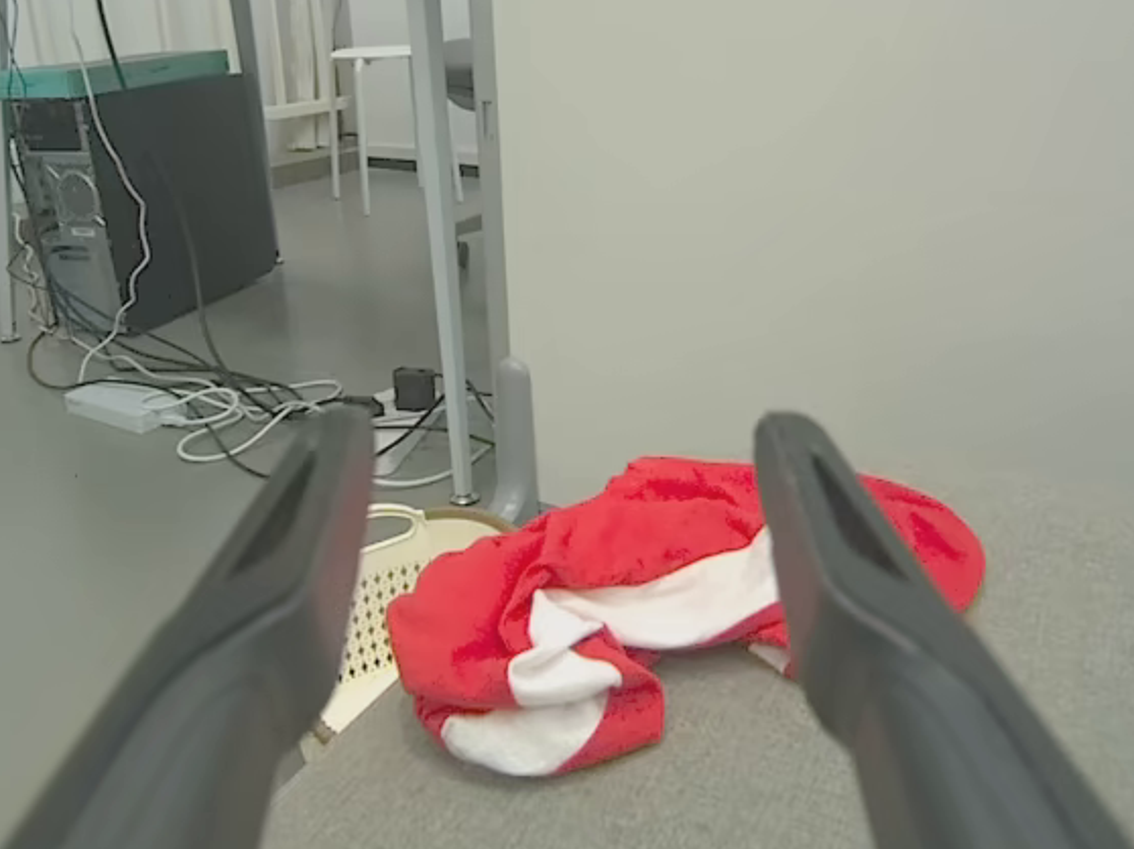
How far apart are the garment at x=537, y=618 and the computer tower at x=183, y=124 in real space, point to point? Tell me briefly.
Estimated: 1.85 m.
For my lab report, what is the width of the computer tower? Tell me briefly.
It measures about 0.47 m.
